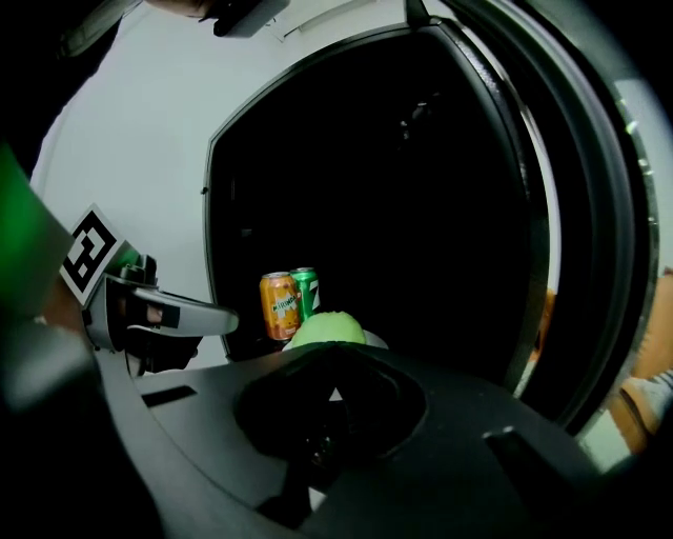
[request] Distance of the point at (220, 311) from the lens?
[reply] 14.3 cm
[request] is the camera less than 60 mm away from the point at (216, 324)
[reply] no
